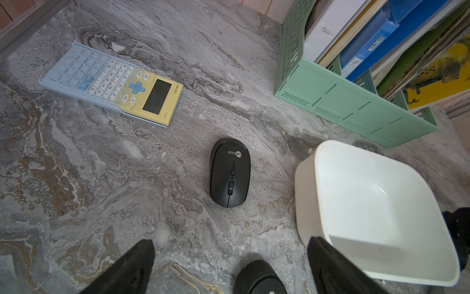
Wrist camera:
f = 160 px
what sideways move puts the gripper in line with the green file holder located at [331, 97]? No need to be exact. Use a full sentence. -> The off-center distance of the green file holder located at [331, 97] from the gripper centerline is 8 inches to the right.
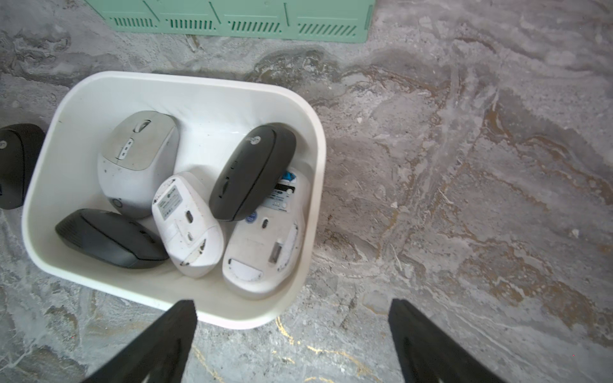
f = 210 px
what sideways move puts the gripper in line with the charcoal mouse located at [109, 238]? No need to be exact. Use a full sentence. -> The off-center distance of the charcoal mouse located at [109, 238] from the gripper centerline is 6 inches to the left.
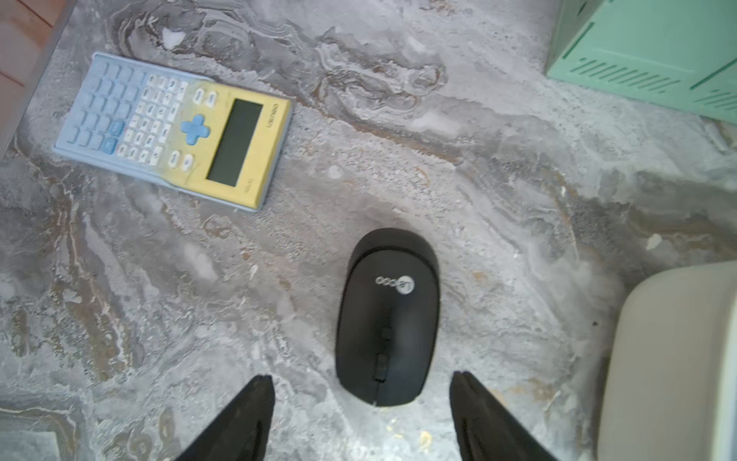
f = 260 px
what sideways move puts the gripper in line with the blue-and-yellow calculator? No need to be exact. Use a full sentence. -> The off-center distance of the blue-and-yellow calculator from the gripper centerline is 5 inches to the left.
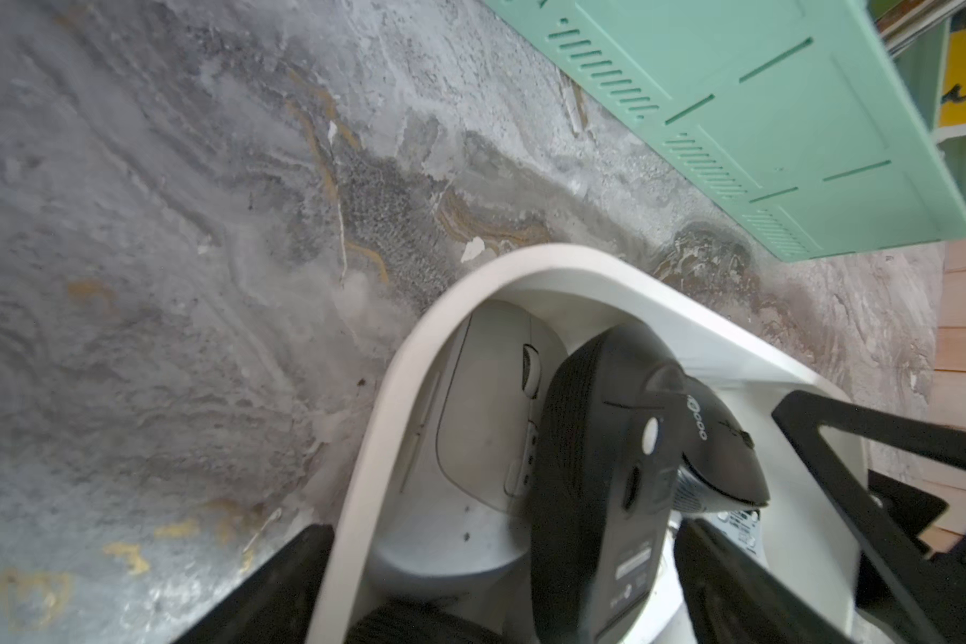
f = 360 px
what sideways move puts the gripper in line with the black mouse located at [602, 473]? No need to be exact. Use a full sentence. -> The off-center distance of the black mouse located at [602, 473] from the gripper centerline is 1 inch to the right.
